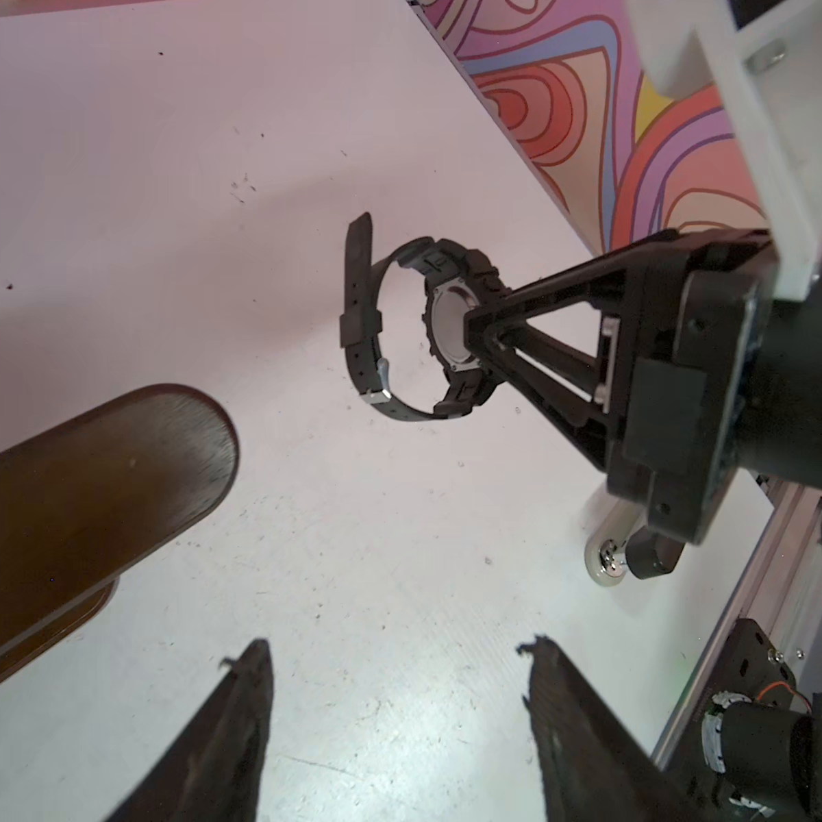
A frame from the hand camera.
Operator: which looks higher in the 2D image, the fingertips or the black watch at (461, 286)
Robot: The black watch at (461, 286)
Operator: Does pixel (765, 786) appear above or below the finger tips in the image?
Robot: Below
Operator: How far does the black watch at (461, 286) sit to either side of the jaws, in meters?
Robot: 0.029 m right
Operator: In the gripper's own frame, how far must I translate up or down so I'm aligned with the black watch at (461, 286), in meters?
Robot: 0.039 m up
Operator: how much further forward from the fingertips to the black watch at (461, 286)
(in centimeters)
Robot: Roughly 14.2 cm
